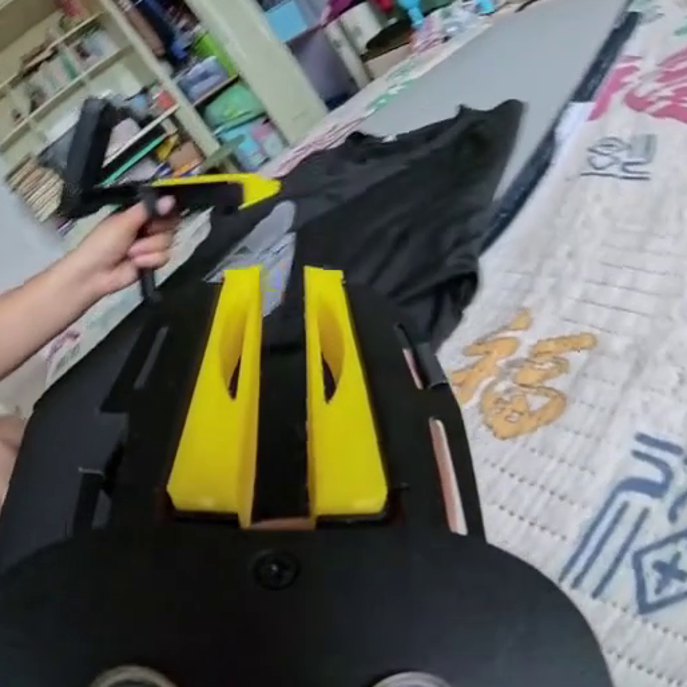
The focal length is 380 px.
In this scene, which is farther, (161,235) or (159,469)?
(161,235)

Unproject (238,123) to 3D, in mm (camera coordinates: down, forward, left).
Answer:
(-1601, 2381, 741)

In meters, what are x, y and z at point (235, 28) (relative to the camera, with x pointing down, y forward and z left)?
(-2.206, 1.993, 0.697)

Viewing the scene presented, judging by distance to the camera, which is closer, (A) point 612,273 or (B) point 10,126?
(A) point 612,273

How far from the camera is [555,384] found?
20.2 centimetres

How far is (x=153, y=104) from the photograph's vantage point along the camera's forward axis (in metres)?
2.10

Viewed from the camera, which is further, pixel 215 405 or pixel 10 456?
pixel 10 456

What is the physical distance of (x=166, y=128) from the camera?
7.231 ft

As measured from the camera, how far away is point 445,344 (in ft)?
0.85

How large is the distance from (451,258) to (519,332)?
0.08 meters

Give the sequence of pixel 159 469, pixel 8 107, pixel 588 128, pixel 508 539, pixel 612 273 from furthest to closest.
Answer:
1. pixel 8 107
2. pixel 588 128
3. pixel 612 273
4. pixel 508 539
5. pixel 159 469

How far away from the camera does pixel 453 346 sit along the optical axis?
0.833ft

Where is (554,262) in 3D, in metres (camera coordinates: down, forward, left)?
(-0.053, 0.253, -0.155)

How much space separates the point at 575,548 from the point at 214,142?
2.81 metres

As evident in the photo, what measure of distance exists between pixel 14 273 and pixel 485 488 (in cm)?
328.9

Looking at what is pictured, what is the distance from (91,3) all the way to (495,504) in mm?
3376

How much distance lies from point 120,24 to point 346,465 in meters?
3.00

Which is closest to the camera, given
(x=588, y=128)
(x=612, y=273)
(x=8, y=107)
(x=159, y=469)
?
(x=159, y=469)

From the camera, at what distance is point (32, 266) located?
7.212ft

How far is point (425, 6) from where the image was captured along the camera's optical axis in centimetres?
141.3

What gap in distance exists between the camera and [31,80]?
171.1cm

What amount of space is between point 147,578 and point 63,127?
3.23 m

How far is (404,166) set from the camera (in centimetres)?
44.6
